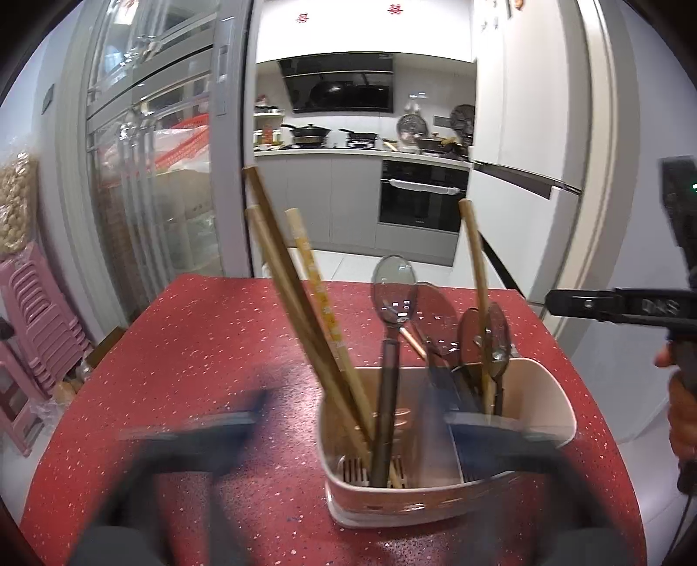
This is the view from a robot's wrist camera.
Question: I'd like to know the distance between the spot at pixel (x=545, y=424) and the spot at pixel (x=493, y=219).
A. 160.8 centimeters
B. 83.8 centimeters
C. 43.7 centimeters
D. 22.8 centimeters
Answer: B. 83.8 centimeters

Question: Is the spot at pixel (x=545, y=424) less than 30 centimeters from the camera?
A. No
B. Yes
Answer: B. Yes

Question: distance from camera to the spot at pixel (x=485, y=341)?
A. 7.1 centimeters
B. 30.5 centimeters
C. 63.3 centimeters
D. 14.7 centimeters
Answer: D. 14.7 centimeters

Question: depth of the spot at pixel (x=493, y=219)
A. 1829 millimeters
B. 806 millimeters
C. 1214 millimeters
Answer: B. 806 millimeters

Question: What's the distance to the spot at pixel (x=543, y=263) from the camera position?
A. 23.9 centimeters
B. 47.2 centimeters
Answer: B. 47.2 centimeters

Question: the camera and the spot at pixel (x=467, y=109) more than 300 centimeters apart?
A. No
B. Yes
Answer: A. No

